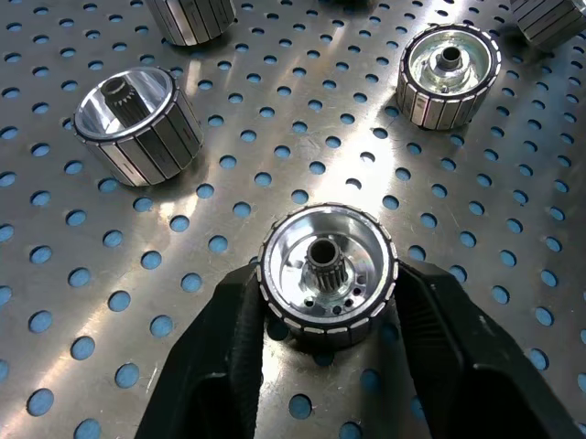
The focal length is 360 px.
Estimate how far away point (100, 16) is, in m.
0.175
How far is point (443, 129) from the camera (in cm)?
14.9
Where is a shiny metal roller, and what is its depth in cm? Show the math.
Location: (188, 22)
Endpoints: (157, 22), (232, 22)
Size in pixels = 232 − 157 = 75 px
Real size ≈ 3.4 cm
Depth = focal length × real size ÷ size in pixels = 360 × 3.4 ÷ 75 = 16.3 cm
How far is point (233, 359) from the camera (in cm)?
6.9
